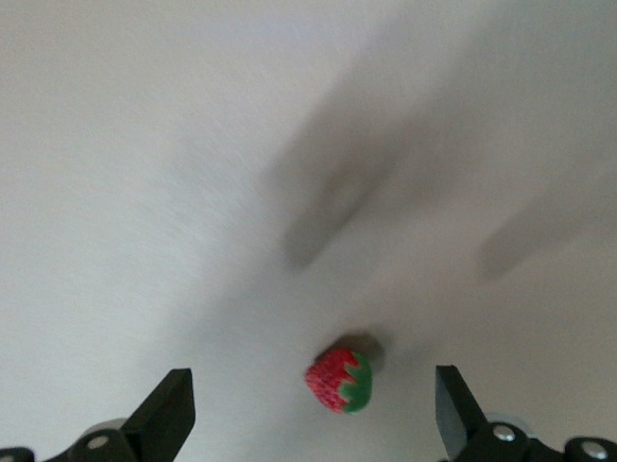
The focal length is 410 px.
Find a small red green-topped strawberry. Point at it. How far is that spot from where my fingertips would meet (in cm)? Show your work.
Where the fingertips would meet: at (315, 372), depth ≈ 16.4 cm
Small red green-topped strawberry: at (338, 379), depth ≈ 19.9 cm
Ahead = object depth - fingertip depth = 19.9 - 16.4 = 3.5 cm
Right of the fingertips ≈ 0.9 cm
Down from the fingertips ≈ 1.7 cm
Distance = sqrt(ahead^2 + right^2 + down^2) = sqrt(3.5^2 + 0.9^2 + 1.7^2) = 4.0 cm
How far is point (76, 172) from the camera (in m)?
0.185
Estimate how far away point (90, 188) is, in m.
0.188
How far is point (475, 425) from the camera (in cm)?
11.2
